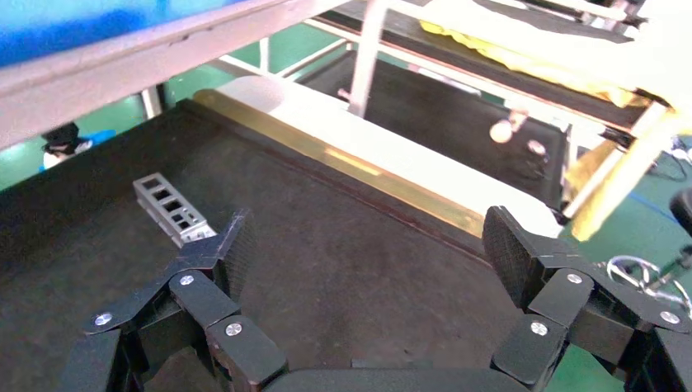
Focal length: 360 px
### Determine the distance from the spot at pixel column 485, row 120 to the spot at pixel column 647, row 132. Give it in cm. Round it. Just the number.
67

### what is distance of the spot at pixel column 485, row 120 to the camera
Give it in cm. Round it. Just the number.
142

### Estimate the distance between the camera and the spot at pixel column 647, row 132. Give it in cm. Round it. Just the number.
78

